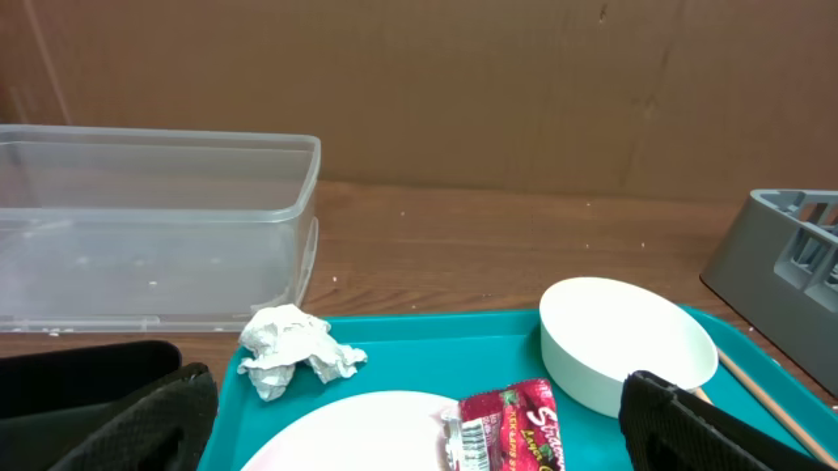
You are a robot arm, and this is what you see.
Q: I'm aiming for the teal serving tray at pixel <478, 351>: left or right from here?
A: right
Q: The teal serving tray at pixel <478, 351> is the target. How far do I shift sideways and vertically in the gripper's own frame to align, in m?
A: 0.046 right, then 0.157 down
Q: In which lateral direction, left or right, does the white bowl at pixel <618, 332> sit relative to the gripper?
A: right
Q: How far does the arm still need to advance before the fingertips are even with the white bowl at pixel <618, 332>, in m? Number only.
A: 0.209
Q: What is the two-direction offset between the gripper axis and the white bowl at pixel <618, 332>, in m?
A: 0.164 right, then 0.153 down
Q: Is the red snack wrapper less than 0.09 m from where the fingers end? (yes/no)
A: No.
